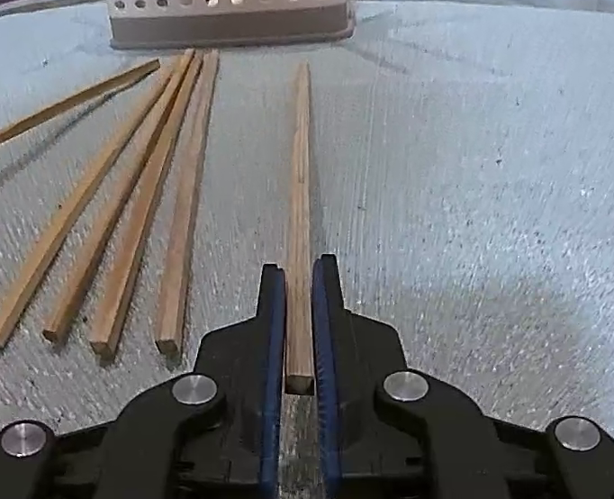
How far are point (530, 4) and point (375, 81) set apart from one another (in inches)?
11.35

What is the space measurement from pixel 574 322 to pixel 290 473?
0.309ft

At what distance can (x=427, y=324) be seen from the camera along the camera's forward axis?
16.3 cm

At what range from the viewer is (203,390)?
8.3 cm

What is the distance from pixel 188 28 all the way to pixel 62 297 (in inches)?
10.24

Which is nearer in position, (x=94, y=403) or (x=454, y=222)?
(x=94, y=403)

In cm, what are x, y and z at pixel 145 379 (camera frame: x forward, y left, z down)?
(15.4, 4.6, 3.9)

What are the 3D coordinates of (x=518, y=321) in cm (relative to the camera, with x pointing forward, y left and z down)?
(15.9, -6.3, 2.4)

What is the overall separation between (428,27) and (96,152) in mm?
244

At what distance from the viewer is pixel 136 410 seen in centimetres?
7.8

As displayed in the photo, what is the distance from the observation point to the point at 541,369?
144 mm

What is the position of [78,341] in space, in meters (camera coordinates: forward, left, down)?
(0.166, 0.072, 0.032)

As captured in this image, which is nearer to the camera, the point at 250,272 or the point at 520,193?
the point at 250,272

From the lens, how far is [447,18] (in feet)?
1.239

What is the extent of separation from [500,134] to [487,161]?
1.01 inches

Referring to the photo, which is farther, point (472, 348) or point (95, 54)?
point (95, 54)

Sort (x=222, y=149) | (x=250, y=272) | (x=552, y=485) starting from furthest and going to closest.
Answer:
(x=222, y=149) > (x=250, y=272) > (x=552, y=485)

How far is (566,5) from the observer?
460mm

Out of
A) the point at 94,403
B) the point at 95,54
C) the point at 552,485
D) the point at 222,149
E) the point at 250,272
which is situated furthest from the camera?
the point at 95,54

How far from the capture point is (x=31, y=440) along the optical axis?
6.9 centimetres

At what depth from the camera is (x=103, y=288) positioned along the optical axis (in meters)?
0.183

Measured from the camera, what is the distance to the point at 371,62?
1.045ft

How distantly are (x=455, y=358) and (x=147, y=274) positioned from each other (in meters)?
0.106
